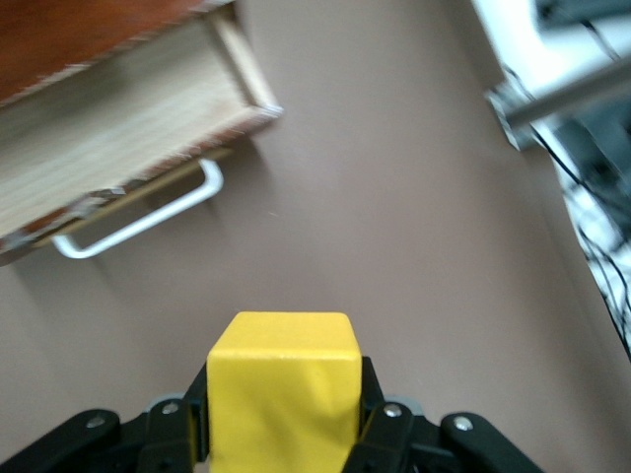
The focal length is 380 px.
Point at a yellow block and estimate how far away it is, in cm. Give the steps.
Pixel: (286, 369)
Opposite edges: (208, 392), (360, 392)
Apparent size = 360 − 208 = 152 px
Actual size ≈ 4.8 cm
Depth = focal length × actual size ÷ apparent size = 380 × 4.8 ÷ 152 = 12.0 cm
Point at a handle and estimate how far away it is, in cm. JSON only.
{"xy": [64, 243], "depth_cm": 36.5}
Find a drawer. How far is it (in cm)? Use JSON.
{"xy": [102, 130], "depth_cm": 38.8}
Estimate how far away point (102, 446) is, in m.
0.10
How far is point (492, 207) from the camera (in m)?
0.58
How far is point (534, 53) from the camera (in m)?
0.53
